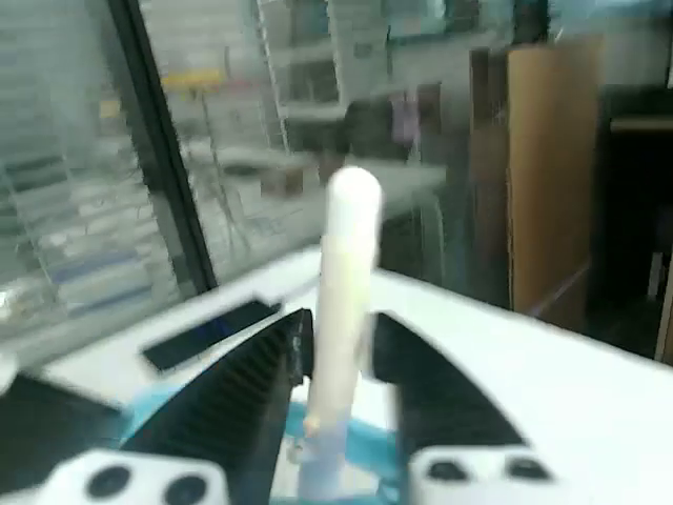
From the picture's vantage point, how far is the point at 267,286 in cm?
70.5

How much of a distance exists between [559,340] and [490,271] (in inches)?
30.73

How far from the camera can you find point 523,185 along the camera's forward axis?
1.20 metres

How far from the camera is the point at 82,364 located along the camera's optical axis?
57.4 cm

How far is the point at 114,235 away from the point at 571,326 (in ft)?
4.60

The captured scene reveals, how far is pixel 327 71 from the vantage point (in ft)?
2.73

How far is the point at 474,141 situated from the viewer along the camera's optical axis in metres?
1.13

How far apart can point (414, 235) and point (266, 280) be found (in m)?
0.47

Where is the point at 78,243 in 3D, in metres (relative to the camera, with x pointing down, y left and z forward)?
(-0.013, 0.365, 0.645)

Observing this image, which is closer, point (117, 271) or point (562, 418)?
point (562, 418)

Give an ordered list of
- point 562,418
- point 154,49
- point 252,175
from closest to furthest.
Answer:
point 562,418, point 154,49, point 252,175

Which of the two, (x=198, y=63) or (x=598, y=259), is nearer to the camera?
(x=198, y=63)

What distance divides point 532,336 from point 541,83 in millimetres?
847

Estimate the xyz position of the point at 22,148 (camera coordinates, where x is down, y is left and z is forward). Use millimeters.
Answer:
(-125, 391, 571)

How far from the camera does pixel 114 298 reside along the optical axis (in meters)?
0.69

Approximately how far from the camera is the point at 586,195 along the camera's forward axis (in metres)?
1.45

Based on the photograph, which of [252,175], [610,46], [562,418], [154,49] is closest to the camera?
[562,418]

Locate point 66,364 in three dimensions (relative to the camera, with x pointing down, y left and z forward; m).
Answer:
(0.135, 0.341, 0.578)

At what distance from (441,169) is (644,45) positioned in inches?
39.61

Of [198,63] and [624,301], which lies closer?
[198,63]

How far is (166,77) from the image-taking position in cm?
64.8

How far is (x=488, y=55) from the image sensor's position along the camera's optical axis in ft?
3.48

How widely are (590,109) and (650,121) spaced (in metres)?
0.19
